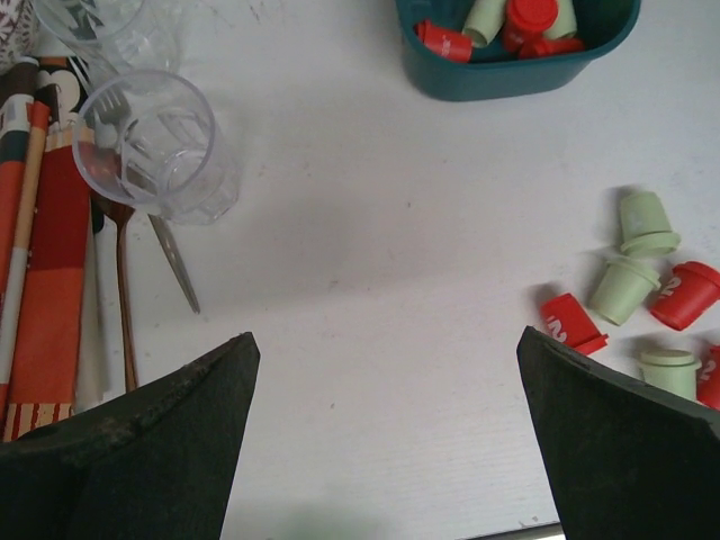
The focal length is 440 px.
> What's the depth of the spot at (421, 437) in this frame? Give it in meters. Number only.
0.315
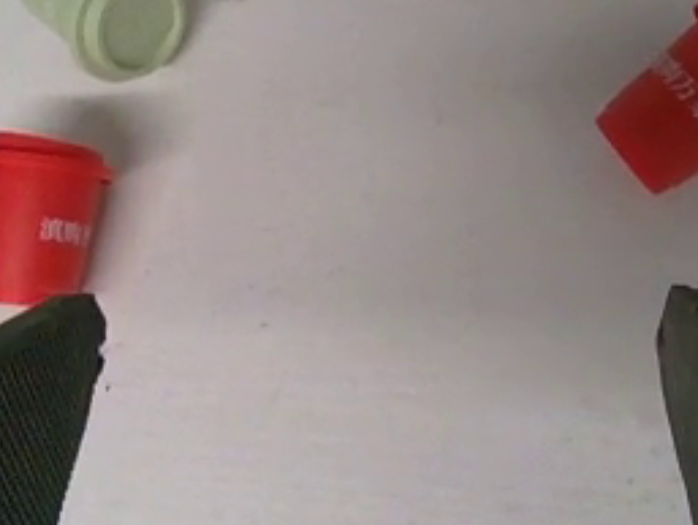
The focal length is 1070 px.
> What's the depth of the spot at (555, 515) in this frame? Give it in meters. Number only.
0.248
